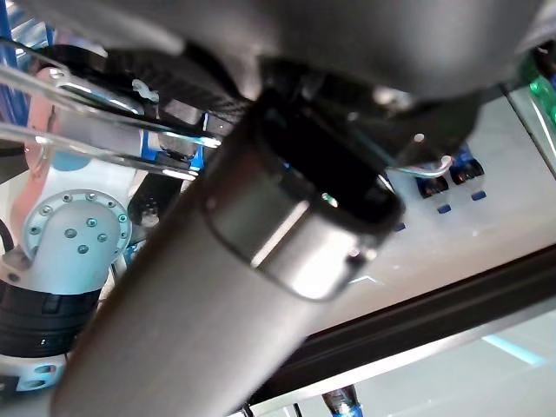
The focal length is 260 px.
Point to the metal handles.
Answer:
(88, 96)

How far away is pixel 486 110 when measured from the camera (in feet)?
2.246

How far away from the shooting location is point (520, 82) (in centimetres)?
64.0
